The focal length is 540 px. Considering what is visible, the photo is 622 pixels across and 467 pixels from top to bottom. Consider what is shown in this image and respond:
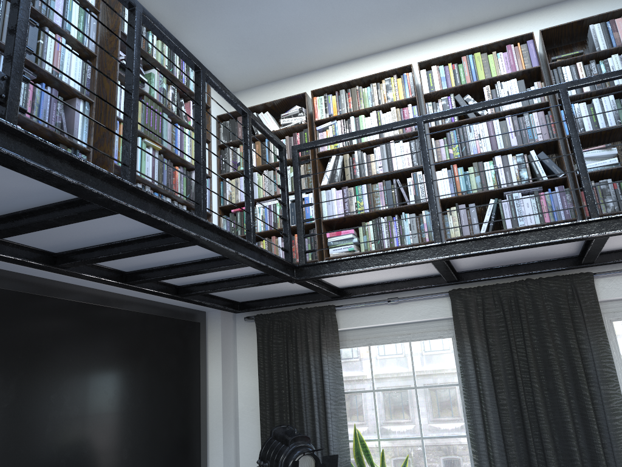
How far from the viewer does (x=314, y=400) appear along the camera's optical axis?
3975 mm

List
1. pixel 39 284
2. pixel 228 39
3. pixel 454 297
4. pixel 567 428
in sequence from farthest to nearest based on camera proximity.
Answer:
pixel 228 39 → pixel 454 297 → pixel 567 428 → pixel 39 284

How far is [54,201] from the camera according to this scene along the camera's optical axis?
2036 millimetres

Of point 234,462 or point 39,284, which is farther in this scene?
point 234,462

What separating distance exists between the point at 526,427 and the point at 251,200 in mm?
2260

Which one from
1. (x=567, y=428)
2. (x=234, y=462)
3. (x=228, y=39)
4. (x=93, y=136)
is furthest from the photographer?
(x=228, y=39)

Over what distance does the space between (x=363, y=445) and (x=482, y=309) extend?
1278 mm

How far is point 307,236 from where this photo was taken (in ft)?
11.3

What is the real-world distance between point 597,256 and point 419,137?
1.35 meters

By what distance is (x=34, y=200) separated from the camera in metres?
2.02

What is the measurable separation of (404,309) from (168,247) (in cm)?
211

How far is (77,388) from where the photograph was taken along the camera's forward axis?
2924 millimetres

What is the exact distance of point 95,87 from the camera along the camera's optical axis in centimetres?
287

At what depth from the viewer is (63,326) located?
291 cm

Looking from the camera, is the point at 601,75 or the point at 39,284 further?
the point at 601,75

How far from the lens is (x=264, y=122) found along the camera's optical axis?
461 cm

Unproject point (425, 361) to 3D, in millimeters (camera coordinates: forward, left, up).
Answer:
(4000, -851, -1111)

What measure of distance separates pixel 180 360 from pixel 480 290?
2.18 metres

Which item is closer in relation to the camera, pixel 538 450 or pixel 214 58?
pixel 538 450

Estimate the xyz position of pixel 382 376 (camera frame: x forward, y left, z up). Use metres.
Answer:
(4.08, -0.55, -1.25)

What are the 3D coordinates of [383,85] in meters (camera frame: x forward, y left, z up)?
(4.29, -0.58, 1.01)

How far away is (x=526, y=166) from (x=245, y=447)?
116 inches

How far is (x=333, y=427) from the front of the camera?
12.6ft
